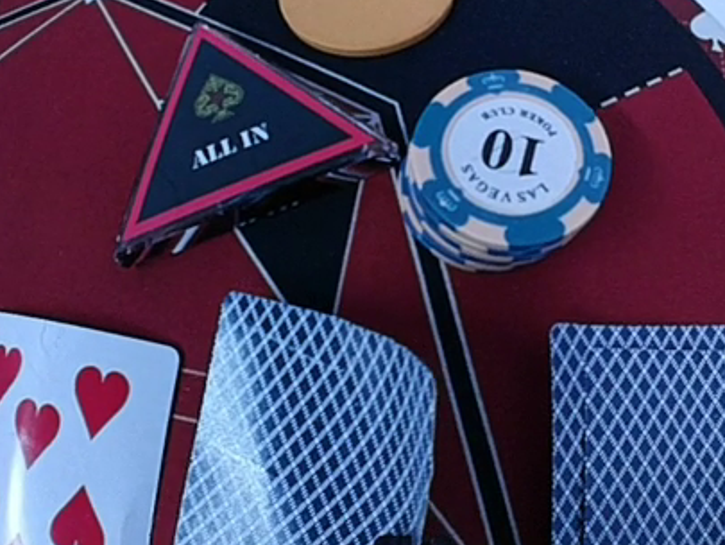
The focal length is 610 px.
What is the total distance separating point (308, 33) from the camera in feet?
0.493

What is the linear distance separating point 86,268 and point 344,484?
0.269 ft

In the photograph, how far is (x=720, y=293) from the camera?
0.120 m

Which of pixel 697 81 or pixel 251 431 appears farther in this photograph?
pixel 697 81

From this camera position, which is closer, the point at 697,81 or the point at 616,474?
the point at 616,474

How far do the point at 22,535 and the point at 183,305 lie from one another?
0.220 ft

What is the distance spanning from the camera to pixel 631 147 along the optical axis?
133 millimetres

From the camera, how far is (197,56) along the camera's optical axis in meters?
0.144

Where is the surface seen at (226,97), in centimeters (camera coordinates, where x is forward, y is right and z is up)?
(13.8, -3.3, 4.1)

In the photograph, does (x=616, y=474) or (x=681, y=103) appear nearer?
(x=616, y=474)

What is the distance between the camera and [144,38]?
16.2 centimetres

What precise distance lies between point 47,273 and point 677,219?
0.502 feet

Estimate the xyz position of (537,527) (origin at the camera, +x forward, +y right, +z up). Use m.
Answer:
(0.110, 0.034, -0.051)

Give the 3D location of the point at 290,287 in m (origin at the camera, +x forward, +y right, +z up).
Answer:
(0.132, -0.016, -0.003)

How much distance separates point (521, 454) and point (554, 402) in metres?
0.014

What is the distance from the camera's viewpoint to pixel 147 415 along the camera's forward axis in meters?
0.125

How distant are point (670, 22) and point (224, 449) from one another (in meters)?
0.154

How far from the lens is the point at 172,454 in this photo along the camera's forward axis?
0.123 metres

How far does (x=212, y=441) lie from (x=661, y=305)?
97 millimetres

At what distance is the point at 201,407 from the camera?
126 mm

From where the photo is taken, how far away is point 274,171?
0.131 metres
